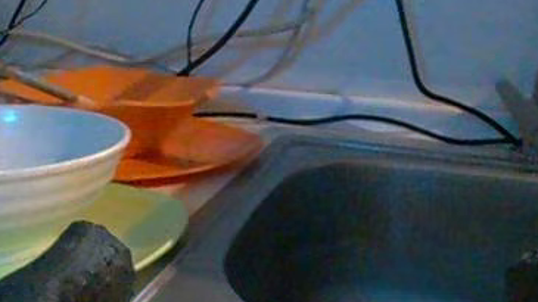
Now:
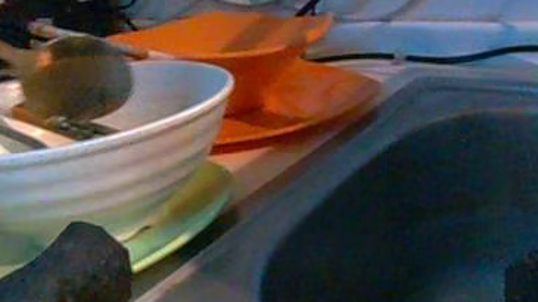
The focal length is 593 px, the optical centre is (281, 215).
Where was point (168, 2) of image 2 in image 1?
[40, 50]
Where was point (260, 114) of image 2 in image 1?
[159, 157]
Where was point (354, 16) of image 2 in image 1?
[221, 81]
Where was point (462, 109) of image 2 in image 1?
[324, 160]
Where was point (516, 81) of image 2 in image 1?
[358, 141]
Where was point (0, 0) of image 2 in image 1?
out of view
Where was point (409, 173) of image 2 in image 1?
[290, 208]
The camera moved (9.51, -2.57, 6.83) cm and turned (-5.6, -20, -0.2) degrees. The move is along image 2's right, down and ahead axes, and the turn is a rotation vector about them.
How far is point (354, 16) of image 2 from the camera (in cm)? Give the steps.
Same point in image 1: (221, 81)
Lens distortion: small
With the camera's turn undone = (221, 81) rotated by (5.6, 20, 0.2) degrees = (433, 14)
Parallax in x = 433 - 354 = 79 px
Pixels from centre = 433 - 281 = 152 px
Depth = (focal length * move right - pixels from centre * move ahead) / parallax = (593 * 9.51 - 152 * 6.83) / 79 = (5639.43 - 1038.16) / 79 = 4601.27 / 79 = 58.2 cm
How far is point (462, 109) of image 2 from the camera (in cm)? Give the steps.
Same point in image 1: (324, 160)
Lens distortion: small
With the camera's turn undone = (324, 160) rotated by (5.6, 20, 0.2) degrees = (550, 93)
Parallax in x = 550 - 462 = 88 px
Pixels from centre = 550 - 281 = 269 px
Depth = (focal length * move right - pixels from centre * move ahead) / parallax = (593 * 9.51 - 269 * 6.83) / 88 = (5639.43 - 1837.27) / 88 = 3802.16 / 88 = 43.2 cm
